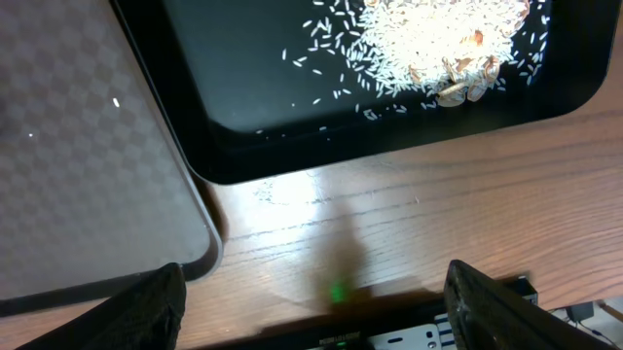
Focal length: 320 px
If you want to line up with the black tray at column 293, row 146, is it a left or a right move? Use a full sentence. Relative to the gripper, the black tray is on the left.
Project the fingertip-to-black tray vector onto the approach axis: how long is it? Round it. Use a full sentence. Projected onto the approach axis, the distance from the fingertips to the black tray comes to 16cm.
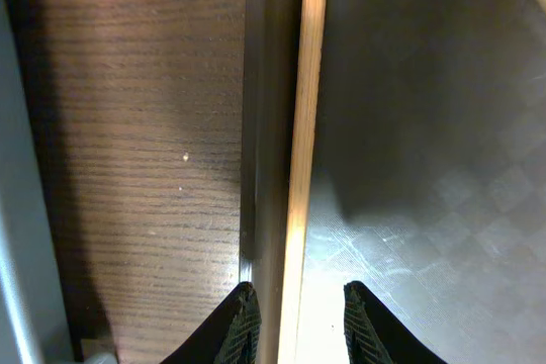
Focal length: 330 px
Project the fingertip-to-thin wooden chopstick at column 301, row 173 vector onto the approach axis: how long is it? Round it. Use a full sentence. Projected onto the approach axis, the distance from the fingertips to the thin wooden chopstick at column 301, row 173 comes to 3cm.
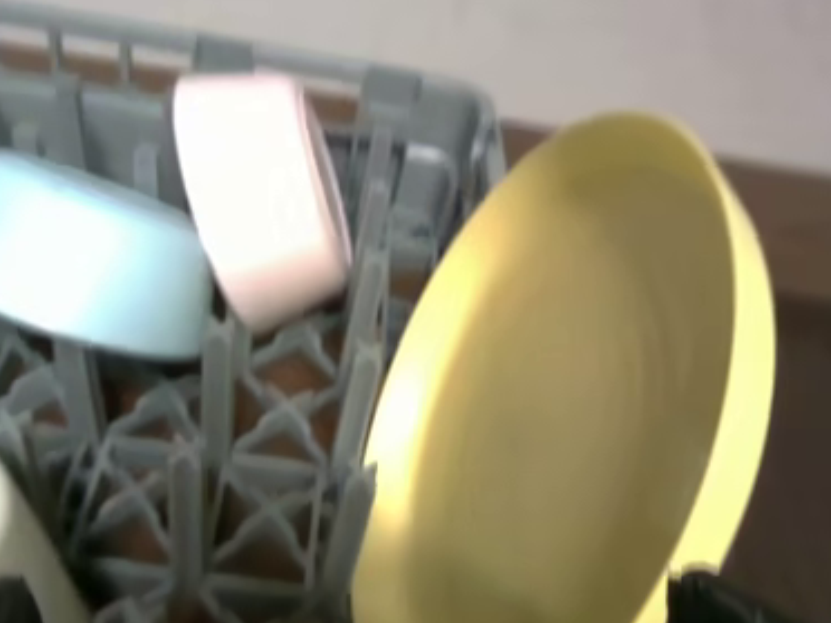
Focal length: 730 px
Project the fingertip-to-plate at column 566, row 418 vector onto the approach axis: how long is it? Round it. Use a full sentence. Projected onto the approach axis, the distance from the fingertips to the plate at column 566, row 418 comes to 12cm.
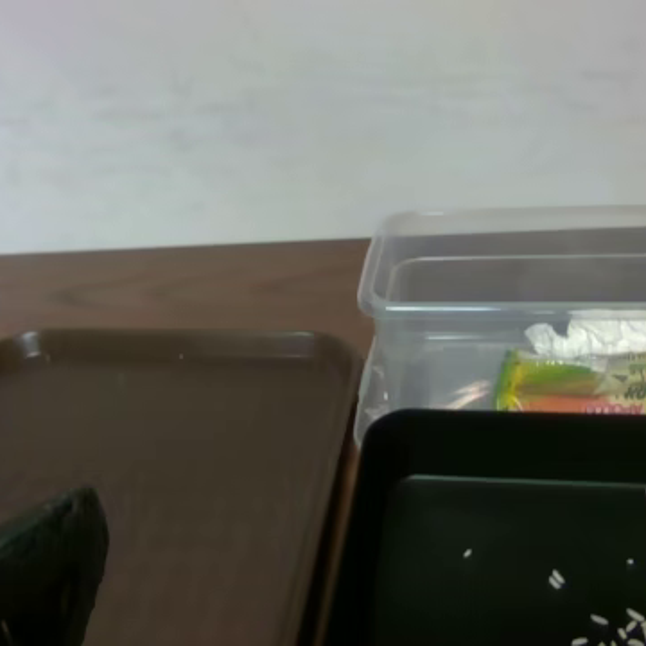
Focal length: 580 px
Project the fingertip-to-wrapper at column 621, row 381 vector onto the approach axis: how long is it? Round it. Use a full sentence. Projected onto the approach axis, the distance from the fingertips to the wrapper at column 621, row 381 comes to 21cm.
